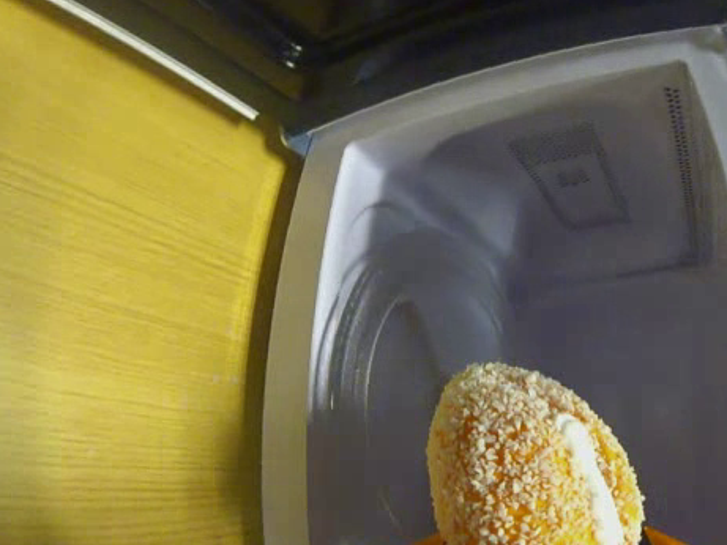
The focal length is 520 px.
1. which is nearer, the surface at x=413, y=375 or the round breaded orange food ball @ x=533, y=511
round breaded orange food ball @ x=533, y=511
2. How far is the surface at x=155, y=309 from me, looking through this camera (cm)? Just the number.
20.3
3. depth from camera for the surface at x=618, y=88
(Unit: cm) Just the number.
19.1
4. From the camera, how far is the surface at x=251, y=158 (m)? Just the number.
0.263
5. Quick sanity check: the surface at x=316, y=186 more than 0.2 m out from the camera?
yes
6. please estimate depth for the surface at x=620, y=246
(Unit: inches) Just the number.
13.6
